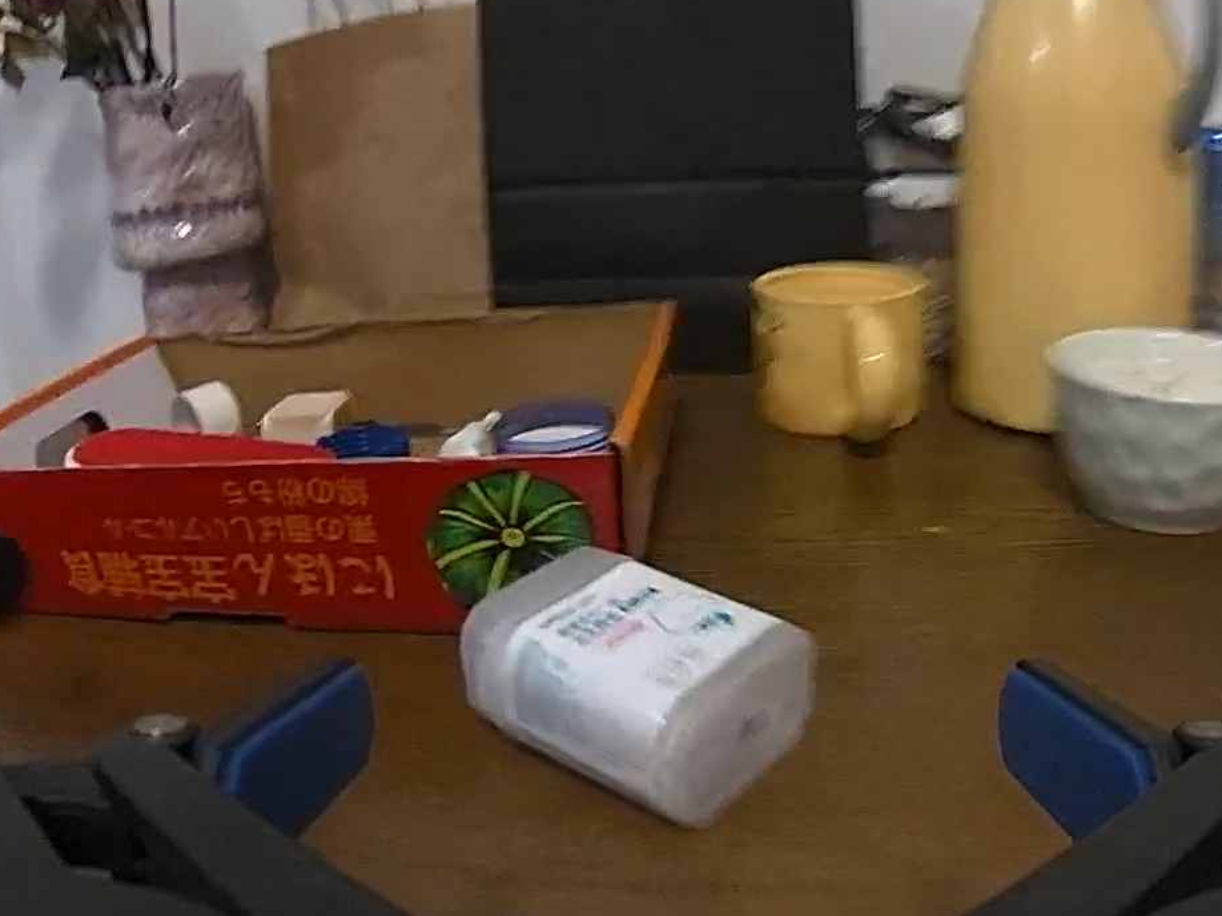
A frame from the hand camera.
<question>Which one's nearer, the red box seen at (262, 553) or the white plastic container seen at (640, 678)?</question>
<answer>the white plastic container</answer>
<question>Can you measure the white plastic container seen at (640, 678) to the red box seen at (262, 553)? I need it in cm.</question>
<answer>around 17.3 centimeters</answer>
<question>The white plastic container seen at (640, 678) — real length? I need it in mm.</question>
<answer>around 98 millimeters</answer>
